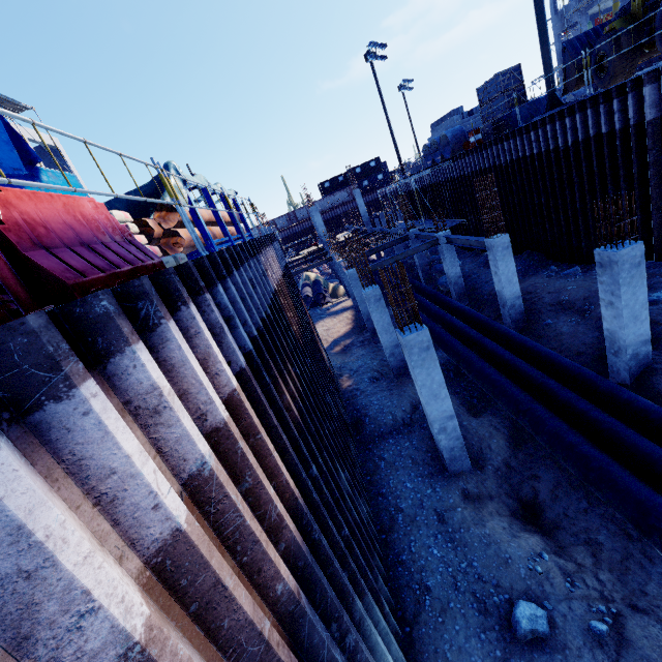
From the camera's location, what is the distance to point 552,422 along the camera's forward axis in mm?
7332

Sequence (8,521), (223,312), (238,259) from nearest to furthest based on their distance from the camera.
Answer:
(8,521)
(223,312)
(238,259)

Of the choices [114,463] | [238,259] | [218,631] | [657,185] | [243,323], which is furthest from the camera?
[657,185]

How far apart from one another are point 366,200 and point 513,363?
177ft

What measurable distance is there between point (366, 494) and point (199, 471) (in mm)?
8220

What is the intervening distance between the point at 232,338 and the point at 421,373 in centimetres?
536

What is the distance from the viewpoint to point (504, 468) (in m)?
9.16

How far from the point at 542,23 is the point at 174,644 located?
1937cm

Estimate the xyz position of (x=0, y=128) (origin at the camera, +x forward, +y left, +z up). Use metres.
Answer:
(16.14, 16.12, 9.86)

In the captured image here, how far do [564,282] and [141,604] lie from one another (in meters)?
16.3

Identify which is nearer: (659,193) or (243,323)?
(243,323)

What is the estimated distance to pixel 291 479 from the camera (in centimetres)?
365

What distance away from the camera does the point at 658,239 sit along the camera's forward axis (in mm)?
10859

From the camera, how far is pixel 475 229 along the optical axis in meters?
22.2

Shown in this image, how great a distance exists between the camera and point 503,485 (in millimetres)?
8789

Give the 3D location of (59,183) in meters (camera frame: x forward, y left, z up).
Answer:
(19.52, 16.01, 8.69)

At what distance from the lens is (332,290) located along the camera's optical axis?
32125mm

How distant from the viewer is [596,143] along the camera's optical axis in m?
11.6

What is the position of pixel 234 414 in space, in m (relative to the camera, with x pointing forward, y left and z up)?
(3.12, 0.91, -0.79)

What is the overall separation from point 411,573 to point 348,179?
66096mm

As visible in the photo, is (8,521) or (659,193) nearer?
(8,521)

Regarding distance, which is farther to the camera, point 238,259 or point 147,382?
point 238,259

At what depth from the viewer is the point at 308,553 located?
3287 millimetres
